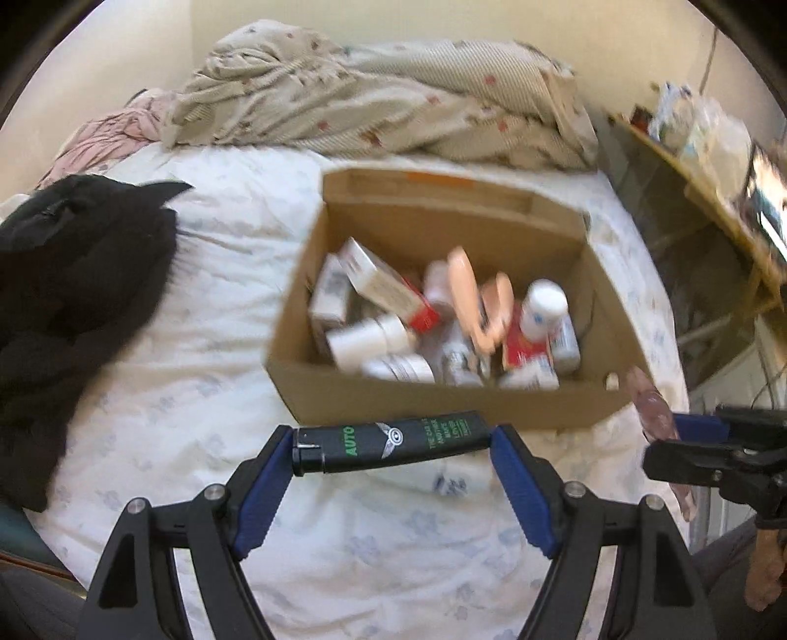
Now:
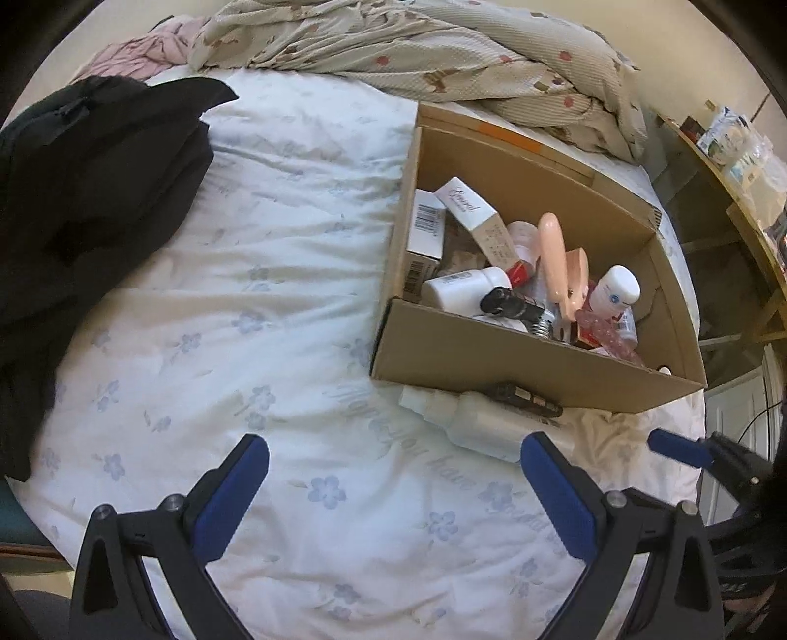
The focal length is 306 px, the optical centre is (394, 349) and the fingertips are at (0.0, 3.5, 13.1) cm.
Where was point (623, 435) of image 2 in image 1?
[575, 453]
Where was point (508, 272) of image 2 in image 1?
[405, 318]
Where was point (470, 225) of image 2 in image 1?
[359, 286]
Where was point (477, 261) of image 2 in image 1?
[383, 310]
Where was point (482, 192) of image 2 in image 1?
[391, 245]
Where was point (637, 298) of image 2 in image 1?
[564, 312]
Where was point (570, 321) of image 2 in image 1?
[486, 350]
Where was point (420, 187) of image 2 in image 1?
[331, 253]
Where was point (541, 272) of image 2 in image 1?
[455, 307]
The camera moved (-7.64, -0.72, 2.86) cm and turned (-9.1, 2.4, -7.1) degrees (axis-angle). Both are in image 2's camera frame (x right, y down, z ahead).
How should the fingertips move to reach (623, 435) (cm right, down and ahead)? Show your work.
Same point in image 1: (575, 453)
Lens distortion: too large to triangulate
Estimated depth ≈ 22.1 cm
Right of the camera ≈ 21.6 cm
Down from the camera ≈ 8.1 cm
From the fingertips = (right, down, depth) - fingertips = (21.6, 8.1, 22.1) - (0.0, 3.5, 13.1) = (21.6, 4.6, 9.0) cm
Between the fingers? no
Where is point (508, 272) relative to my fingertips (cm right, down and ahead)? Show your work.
Same point in image 1: (405, 318)
Lens distortion: too large to triangulate
Estimated depth ≈ 22.1 cm
Right of the camera ≈ 8.8 cm
Down from the camera ≈ -6.0 cm
From the fingertips = (right, down, depth) - fingertips = (8.8, -6.0, 22.1) - (0.0, 3.5, 13.1) = (8.8, -9.5, 9.0) cm
Between the fingers? no
